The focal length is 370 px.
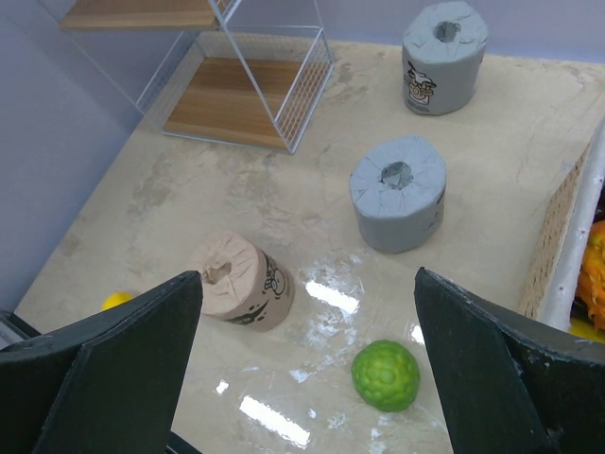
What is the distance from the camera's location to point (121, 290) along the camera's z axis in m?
0.61

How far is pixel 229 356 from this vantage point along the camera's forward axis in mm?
513

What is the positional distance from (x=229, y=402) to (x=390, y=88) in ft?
1.76

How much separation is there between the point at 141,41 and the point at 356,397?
78.8 cm

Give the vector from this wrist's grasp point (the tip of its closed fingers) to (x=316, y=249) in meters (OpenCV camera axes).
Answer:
(0.010, 0.006, 0.389)

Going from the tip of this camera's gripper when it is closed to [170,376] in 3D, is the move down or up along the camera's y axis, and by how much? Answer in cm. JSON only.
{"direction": "down", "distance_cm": 2.8}

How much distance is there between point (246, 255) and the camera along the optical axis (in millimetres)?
435

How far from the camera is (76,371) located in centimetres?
7.1

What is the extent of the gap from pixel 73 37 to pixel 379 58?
515 millimetres

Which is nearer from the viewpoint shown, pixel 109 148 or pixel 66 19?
pixel 66 19

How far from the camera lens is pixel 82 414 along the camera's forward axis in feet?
0.24

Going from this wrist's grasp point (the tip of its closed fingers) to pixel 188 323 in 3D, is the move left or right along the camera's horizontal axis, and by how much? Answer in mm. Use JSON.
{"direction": "left", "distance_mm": 42}

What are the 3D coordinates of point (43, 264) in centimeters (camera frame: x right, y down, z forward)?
(-52.2, 6.2, 72.1)

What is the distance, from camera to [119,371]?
3.42 inches

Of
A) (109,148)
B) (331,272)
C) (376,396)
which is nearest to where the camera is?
(376,396)

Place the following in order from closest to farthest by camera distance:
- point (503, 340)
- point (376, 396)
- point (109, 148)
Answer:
1. point (503, 340)
2. point (376, 396)
3. point (109, 148)

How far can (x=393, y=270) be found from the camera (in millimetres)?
493

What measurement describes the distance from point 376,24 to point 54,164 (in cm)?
64.2

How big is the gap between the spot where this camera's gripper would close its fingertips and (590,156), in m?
0.30

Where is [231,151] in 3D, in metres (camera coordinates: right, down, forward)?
(-0.141, -0.145, 0.664)

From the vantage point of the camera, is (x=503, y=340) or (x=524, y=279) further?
(x=524, y=279)

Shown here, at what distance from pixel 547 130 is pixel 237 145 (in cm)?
48.4

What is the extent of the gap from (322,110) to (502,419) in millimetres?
613

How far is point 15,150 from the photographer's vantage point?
0.63 metres

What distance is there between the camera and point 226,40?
0.79 meters

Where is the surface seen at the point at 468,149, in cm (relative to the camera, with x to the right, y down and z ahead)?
(22.7, -11.8, 52.9)

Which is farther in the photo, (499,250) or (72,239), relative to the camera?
(72,239)
